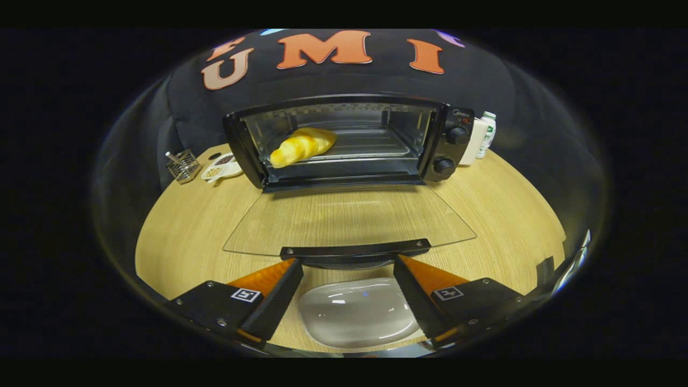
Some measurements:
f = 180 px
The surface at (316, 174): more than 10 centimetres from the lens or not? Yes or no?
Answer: Yes.
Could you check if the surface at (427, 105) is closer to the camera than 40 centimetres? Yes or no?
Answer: Yes.
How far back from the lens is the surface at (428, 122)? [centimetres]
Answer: 23.5
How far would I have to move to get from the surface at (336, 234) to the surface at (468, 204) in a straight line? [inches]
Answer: 11.1
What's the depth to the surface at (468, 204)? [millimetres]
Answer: 309
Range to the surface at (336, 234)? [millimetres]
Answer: 267
